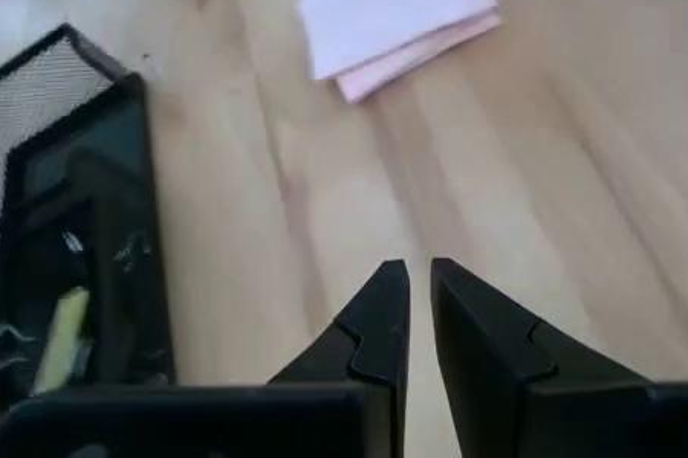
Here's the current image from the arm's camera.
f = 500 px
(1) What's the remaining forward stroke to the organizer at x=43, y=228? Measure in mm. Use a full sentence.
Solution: Along the gripper's pointing direction, the organizer at x=43, y=228 lies ahead of the fingertips by 97 mm.
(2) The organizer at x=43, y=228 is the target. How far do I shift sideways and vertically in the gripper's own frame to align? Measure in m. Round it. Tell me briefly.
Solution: The gripper should go 0.15 m left and 0.03 m down.
